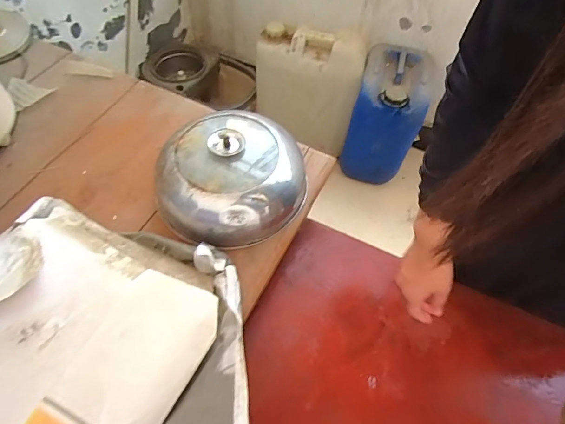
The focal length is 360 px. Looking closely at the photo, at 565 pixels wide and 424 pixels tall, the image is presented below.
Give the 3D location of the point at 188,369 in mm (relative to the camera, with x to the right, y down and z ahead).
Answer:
(-114, 192, 442)

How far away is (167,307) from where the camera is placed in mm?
463

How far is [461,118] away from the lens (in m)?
0.39

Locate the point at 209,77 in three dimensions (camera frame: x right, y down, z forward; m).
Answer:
(-0.287, -0.528, 1.429)

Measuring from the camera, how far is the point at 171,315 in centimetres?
45.9

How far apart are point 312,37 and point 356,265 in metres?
0.80

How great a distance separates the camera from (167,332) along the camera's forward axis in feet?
1.48

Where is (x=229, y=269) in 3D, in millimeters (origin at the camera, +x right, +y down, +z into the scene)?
(-76, 83, 526)

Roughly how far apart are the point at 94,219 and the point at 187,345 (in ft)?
0.93

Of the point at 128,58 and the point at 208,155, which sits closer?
the point at 208,155

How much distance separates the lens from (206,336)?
0.46 metres

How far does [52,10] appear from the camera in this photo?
102.0 centimetres

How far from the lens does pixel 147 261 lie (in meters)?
0.54

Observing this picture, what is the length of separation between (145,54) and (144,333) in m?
1.28

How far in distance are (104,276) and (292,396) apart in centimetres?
31.4

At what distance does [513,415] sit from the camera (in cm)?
53.5

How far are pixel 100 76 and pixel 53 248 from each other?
1.469 feet

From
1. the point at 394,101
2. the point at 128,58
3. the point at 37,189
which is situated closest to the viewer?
the point at 37,189

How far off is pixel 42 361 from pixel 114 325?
8.5 cm

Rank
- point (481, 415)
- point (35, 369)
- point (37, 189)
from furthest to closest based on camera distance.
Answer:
1. point (37, 189)
2. point (481, 415)
3. point (35, 369)

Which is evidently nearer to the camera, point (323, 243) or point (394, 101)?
point (323, 243)

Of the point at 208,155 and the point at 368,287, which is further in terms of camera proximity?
the point at 368,287

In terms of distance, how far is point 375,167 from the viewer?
1.31m
